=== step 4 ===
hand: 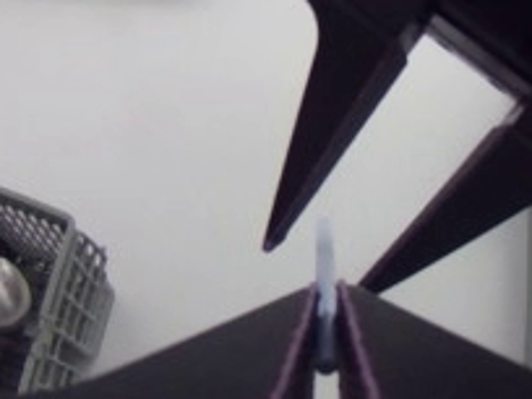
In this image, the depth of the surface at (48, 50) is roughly 17.6in.
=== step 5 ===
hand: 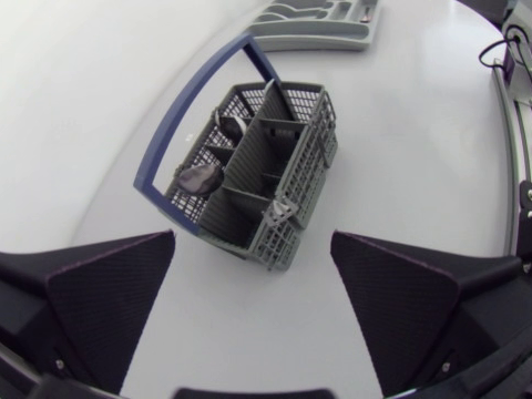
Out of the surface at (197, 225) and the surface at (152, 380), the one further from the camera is the surface at (152, 380).
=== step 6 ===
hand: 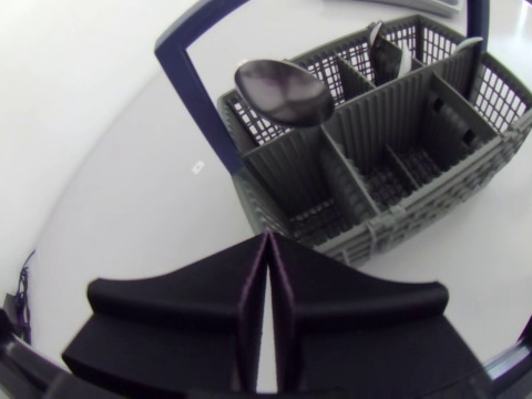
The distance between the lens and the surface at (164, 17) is 18.9in.
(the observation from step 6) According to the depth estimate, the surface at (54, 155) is 17.7in from the camera.
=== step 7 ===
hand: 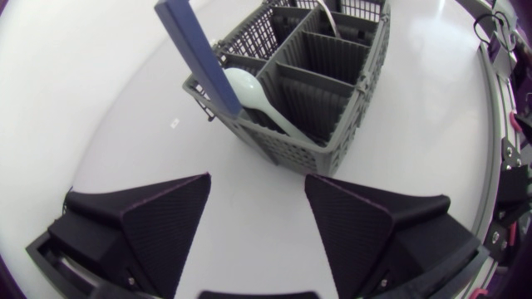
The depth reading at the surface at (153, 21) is 18.9in.
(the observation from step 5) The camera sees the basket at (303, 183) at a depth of 11.1in.
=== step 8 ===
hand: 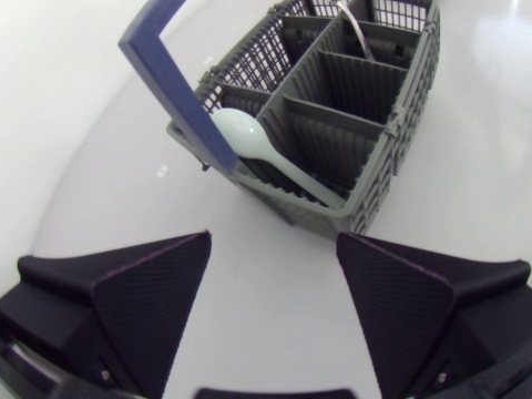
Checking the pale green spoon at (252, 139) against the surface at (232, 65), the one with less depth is the pale green spoon at (252, 139).
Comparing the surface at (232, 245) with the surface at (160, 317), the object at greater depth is the surface at (232, 245).
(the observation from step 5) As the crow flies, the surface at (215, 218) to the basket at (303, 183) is 4.2in.
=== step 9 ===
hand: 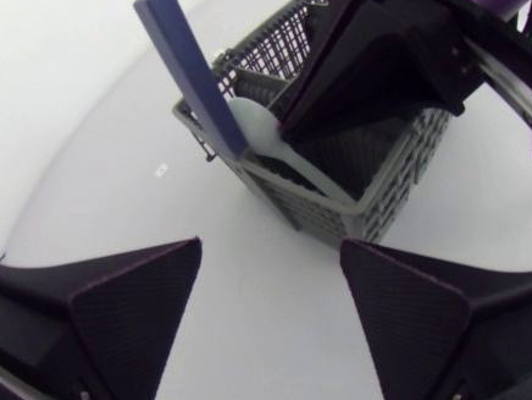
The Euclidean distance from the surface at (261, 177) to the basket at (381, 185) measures 2.4in.
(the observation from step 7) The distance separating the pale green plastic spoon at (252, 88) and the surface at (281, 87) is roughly 1.8in.
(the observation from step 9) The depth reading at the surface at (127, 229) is 12.5in.
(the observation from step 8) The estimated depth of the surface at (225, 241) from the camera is 10.3in.
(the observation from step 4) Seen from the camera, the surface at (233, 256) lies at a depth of 15.2in.
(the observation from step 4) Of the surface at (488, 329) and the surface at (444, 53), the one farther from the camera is the surface at (444, 53).
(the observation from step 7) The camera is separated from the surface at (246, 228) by 8.2in.
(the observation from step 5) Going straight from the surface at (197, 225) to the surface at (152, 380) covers 12.2in.
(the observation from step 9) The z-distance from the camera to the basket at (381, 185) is 4.8in.
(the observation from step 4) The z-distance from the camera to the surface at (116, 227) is 15.4in.
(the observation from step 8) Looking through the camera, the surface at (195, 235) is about 3.7in away.
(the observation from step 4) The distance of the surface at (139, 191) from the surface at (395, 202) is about 7.0in.
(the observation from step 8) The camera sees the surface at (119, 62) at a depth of 19.5in.
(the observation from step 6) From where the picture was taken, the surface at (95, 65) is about 16.8in away.
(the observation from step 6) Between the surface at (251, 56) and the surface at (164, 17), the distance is 12.0in.
